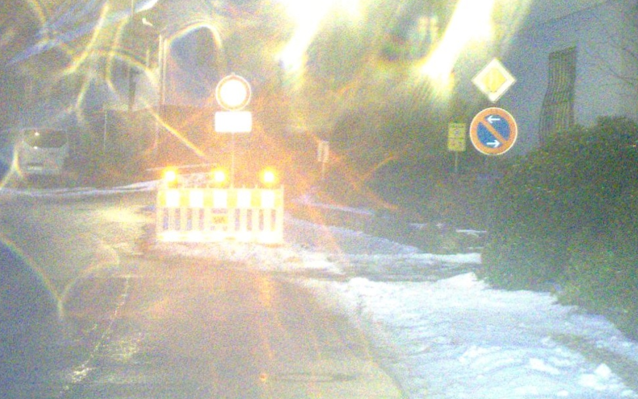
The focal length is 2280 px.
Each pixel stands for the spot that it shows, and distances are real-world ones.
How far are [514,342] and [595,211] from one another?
5550mm

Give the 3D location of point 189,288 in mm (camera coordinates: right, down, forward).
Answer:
(-2167, 1493, 38156)

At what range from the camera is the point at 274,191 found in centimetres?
3825

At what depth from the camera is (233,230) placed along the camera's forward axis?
125 ft

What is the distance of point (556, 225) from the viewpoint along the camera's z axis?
2559 centimetres

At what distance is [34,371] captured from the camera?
17.6m

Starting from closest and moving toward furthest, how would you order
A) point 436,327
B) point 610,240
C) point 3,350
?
point 3,350
point 436,327
point 610,240

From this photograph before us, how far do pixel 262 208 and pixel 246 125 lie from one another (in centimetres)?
148

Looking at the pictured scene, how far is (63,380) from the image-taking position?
1674 centimetres

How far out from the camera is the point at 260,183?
38.4 m

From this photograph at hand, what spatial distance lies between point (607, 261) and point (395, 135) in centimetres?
2277

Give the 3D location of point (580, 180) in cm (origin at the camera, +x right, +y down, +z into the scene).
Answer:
(291, -21, 2535)

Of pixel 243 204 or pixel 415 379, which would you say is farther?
pixel 243 204

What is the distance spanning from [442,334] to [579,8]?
591 inches

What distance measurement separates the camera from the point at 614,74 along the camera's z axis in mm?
34228

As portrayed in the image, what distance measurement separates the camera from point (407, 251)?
38.2m

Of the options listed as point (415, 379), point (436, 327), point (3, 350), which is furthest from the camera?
point (436, 327)

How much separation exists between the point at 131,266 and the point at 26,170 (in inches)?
1455

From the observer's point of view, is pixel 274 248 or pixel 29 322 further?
pixel 274 248

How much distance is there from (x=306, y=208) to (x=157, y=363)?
11.8 feet

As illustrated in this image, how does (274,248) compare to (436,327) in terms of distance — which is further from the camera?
(274,248)

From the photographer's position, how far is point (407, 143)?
126ft

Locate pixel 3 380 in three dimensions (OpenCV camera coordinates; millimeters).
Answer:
(-2345, 1337, 16869)
